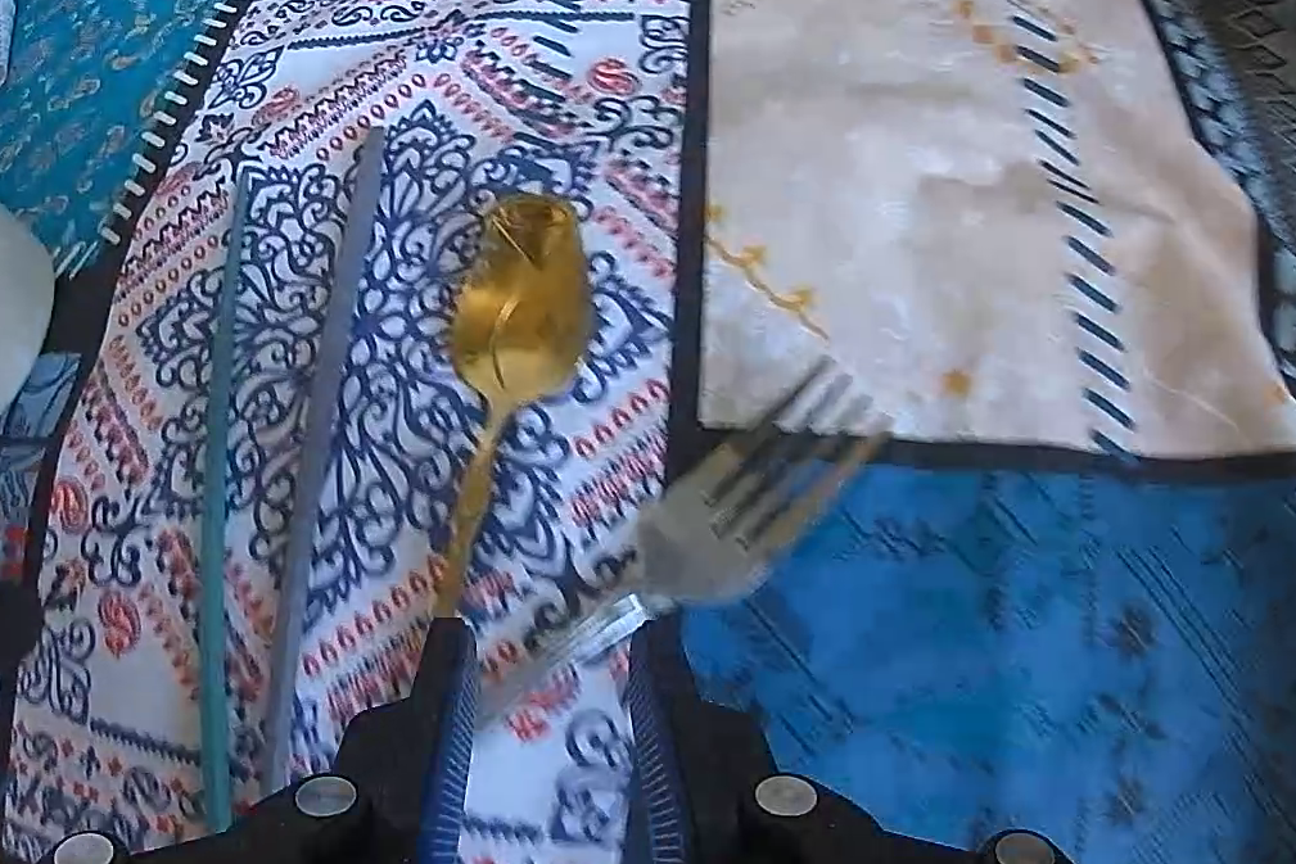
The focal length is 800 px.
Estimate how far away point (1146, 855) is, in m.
0.117
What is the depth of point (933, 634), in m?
0.144
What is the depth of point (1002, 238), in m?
0.168
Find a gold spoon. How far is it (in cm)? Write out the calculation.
Location: (525, 312)
Opposite edges: (445, 555), (562, 200)
Apparent size = sqrt((562 - 445)^2 + (555 - 200)^2) = 374 px
Real size: about 8.3 cm
Depth = focal length * real size / apparent size = 800 * 8.3 / 374 = 17.8 cm
